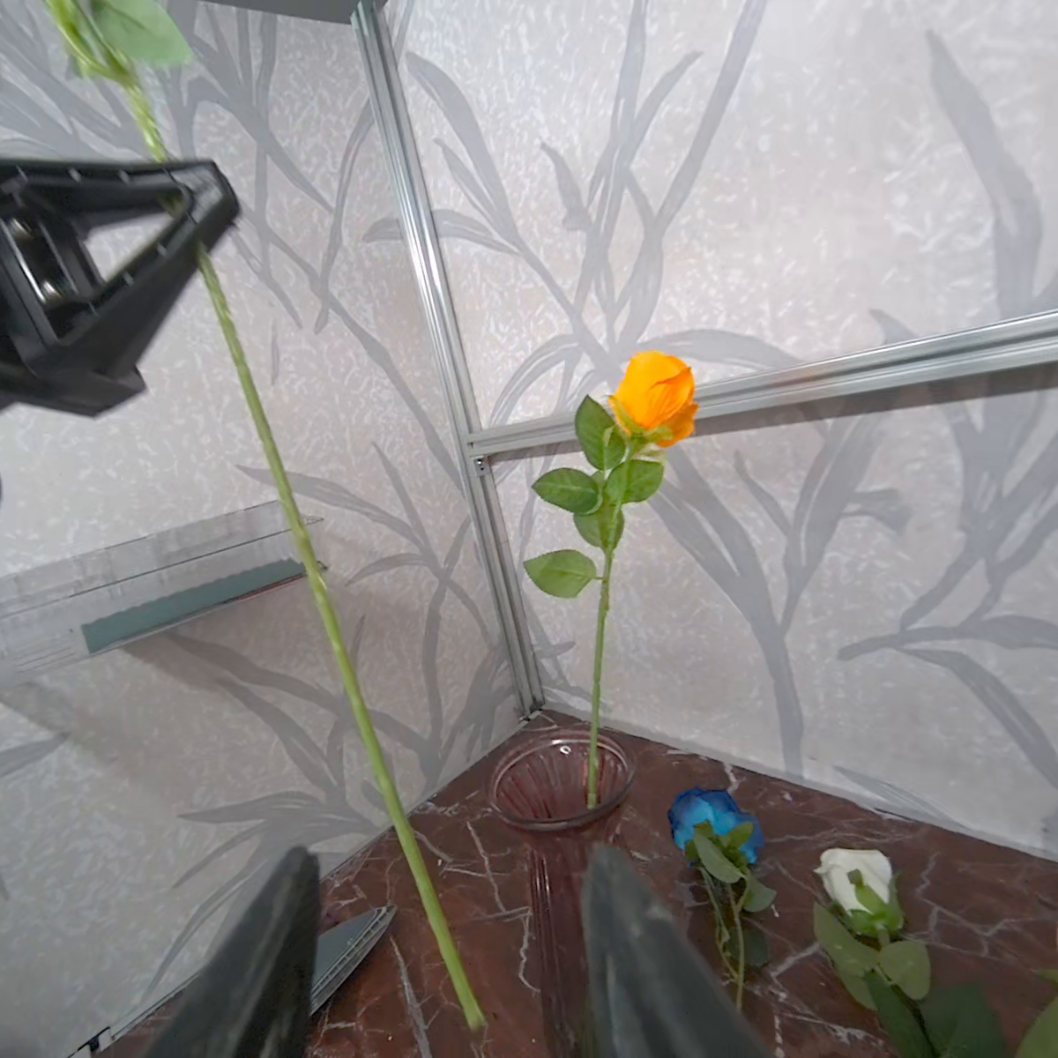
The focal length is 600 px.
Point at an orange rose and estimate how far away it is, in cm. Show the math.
Location: (657, 397)
Edge pixels: (621, 382), (695, 414)
Size in the image = √((695 - 621)² + (414 - 382)²) = 81 px
Actual size ≈ 5.9 cm
Distance from the camera = focal length × actual size / size in the image = 600 × 5.9 / 81 = 43.7 cm
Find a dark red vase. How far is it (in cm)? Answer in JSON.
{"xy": [560, 777], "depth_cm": 42.1}
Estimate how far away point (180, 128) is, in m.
0.674
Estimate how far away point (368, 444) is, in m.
0.815
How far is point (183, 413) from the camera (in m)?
0.677
